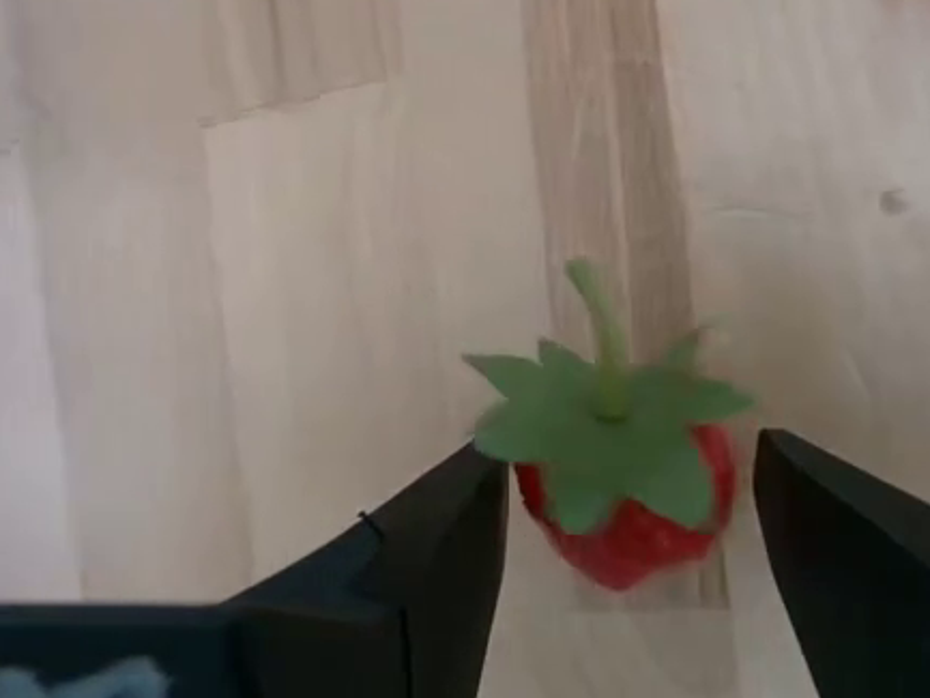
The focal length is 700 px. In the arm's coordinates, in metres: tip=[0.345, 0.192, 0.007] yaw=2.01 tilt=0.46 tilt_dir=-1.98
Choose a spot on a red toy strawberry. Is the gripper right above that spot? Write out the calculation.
Red toy strawberry: pixel (615, 484)
Going straight down, the gripper lands at: (629, 458)
Gap right in the image ≈ 0.002 m
Gap up in the image ≈ -0.001 m
Image right, in the arm's axes = (cos(yaw), sin(yaw)) = (cos(2.01), sin(2.01)) = (-0.425, 0.905)
Image up, in the arm's axes = (-sin(yaw), cos(yaw)) = (-0.905, -0.425)
Move = gap right * image right + gap up * image up = 0.002 * (-0.425, 0.905) + (-0.001) * (-0.905, -0.425) = (0.000, 0.002) m
New position = tip + move = (0.345, 0.192) + (0.000, 0.002) = (0.345, 0.194) m
Length of the move = sqrt(0.000^2 + 0.002^2) = 0.002 m
Lined up (within 0.02 m)? 0.002 < 0.02, so yes
